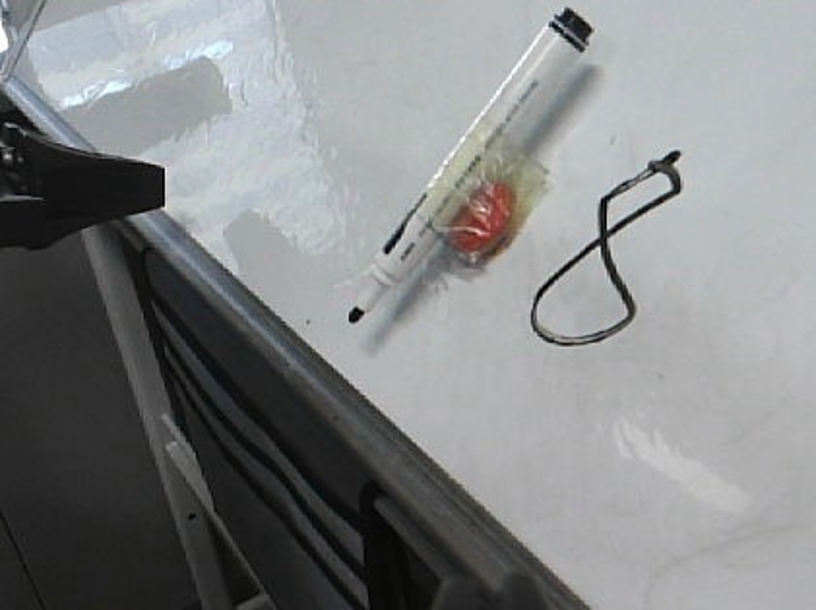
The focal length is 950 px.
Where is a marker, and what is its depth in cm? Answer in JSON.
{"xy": [530, 90], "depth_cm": 35.7}
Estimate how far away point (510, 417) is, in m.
0.318
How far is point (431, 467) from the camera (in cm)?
33.7
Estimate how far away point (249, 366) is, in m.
0.455
